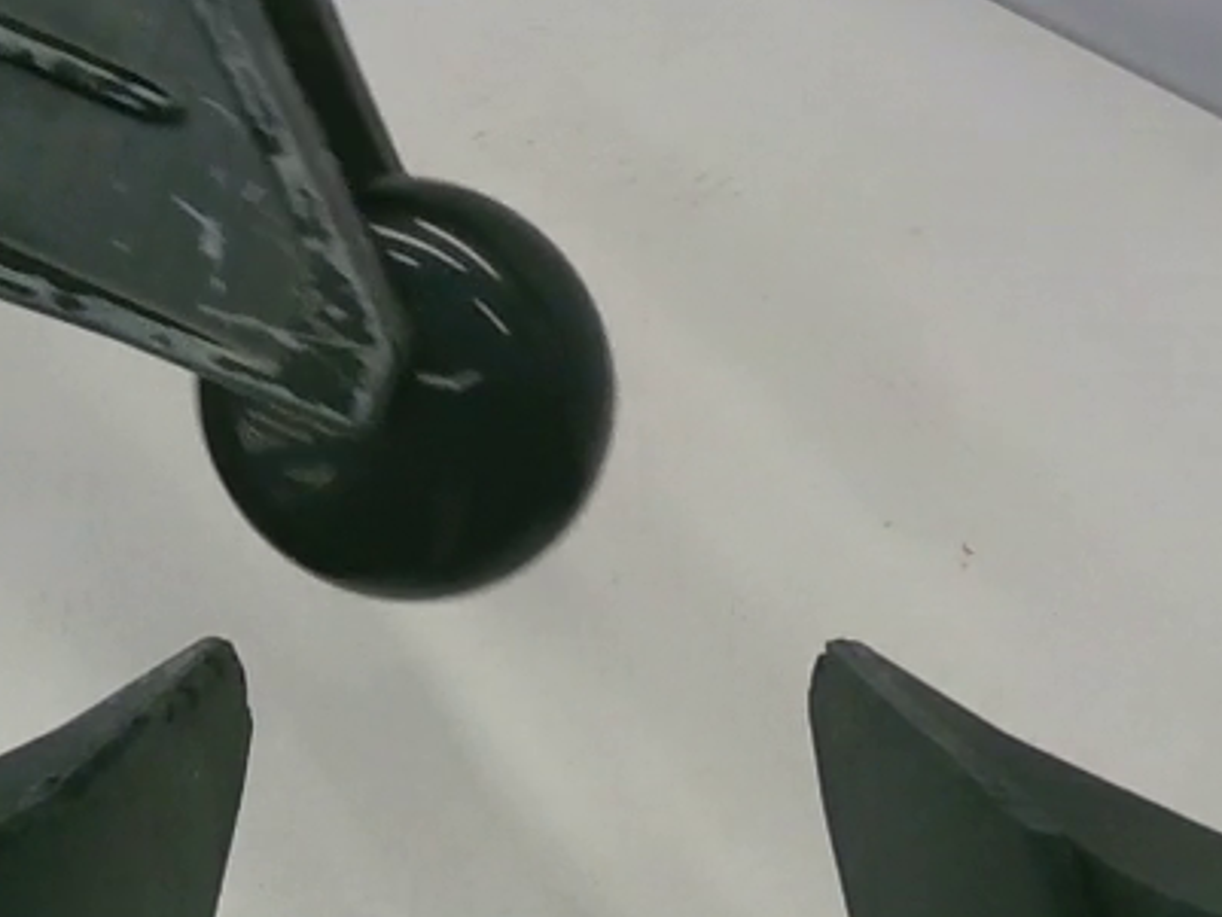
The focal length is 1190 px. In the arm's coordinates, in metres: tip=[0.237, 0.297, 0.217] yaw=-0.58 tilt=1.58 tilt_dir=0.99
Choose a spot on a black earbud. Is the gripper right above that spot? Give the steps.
Black earbud: pixel (449, 428)
Going straight down, the gripper lands at: (532, 666)
Gap right in the picture ≈ -0.008 m
Gap up in the picture ≈ 0.008 m
Picture right, in the arm's axes = (cos(yaw), sin(yaw)) = (cos(-0.58), sin(-0.58)) = (0.836, -0.548)
Picture up, in the arm's axes = (-sin(yaw), cos(yaw)) = (0.548, 0.836)
Move = gap right · picture right + gap up · picture up = -0.008 · (0.836, -0.548) + 0.008 · (0.548, 0.836) = (-0.002, 0.011) m
Target = tip + move = (0.237, 0.297) + (-0.002, 0.011) = (0.235, 0.308) m
Distance to move = √((-0.002)² + 0.011²) = 0.011 m
Lined up (within 0.02 m)? 0.011 < 0.02, so yes
